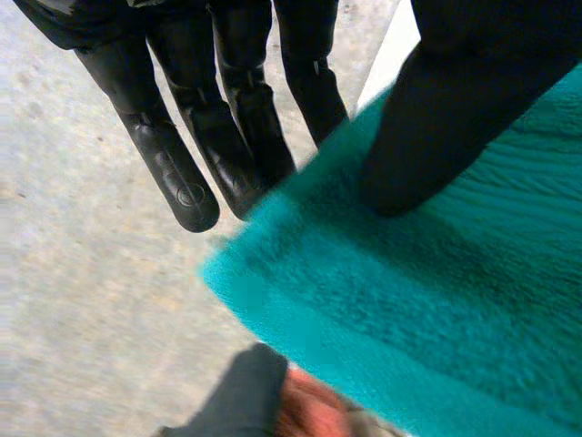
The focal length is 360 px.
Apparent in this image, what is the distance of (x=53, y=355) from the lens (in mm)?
485

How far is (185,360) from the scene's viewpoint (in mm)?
526

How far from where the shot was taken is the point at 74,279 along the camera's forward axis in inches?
19.18

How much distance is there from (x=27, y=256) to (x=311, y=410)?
0.479 meters

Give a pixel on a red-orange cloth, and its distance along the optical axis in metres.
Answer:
[306,410], 0.162 metres

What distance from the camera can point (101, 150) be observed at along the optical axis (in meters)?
0.488

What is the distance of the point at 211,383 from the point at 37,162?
39.5cm

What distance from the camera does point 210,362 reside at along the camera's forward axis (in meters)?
0.535

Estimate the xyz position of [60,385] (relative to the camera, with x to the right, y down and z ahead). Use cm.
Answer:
(-32.0, 22.7, 48.9)

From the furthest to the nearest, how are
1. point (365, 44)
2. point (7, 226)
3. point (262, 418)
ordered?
point (365, 44) > point (7, 226) > point (262, 418)

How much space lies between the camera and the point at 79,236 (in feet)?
1.596

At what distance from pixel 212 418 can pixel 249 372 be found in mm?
29

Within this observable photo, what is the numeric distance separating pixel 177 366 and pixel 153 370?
34 mm

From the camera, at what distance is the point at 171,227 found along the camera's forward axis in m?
0.513

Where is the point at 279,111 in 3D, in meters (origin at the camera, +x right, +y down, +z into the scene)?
(-0.019, -0.167, 0.543)

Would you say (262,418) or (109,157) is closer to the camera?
(262,418)

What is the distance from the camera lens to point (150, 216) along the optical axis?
506mm

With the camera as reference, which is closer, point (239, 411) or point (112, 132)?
point (239, 411)

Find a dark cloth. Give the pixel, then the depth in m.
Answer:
(236, 401), 0.148 m
